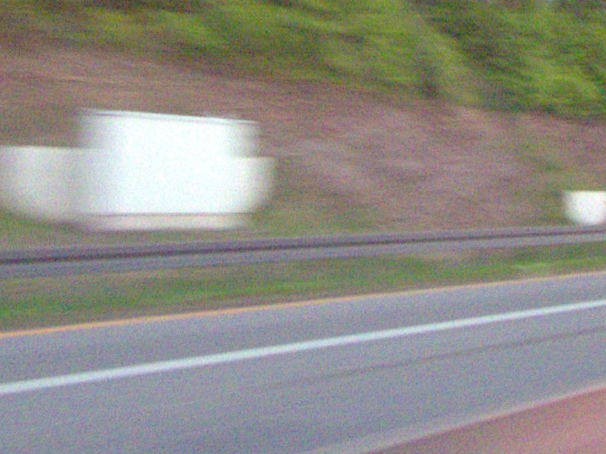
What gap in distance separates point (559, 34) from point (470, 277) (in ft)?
61.5

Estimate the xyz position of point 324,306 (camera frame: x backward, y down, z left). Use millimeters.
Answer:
(-9703, 919, -282)

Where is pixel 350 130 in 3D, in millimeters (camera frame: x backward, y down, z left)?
(-19847, -2326, -1215)

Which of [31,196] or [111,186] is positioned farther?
[31,196]

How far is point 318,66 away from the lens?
21.8m

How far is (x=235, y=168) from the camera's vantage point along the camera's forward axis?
48.2ft

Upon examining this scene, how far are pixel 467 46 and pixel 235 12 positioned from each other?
964 centimetres

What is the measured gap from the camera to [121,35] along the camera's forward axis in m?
19.4

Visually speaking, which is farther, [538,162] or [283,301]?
[538,162]

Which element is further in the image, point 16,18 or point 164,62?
point 164,62

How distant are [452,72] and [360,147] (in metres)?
6.47

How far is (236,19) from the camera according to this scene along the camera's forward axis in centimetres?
2188

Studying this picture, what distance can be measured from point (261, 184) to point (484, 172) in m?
6.73

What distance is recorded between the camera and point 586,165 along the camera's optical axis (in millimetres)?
23639

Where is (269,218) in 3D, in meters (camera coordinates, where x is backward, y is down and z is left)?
(-16.09, -0.18, 0.62)

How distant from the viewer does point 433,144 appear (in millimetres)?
20942

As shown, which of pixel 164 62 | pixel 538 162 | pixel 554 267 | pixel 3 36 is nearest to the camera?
pixel 554 267

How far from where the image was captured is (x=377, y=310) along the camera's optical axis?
371 inches

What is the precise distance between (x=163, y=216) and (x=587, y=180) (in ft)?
44.9

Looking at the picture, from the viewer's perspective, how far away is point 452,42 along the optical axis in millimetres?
24546

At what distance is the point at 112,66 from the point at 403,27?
1096 cm

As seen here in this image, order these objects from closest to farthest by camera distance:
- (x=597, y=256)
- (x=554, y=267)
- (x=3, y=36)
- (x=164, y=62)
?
(x=554, y=267)
(x=597, y=256)
(x=3, y=36)
(x=164, y=62)

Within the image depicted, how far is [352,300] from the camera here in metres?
10.2
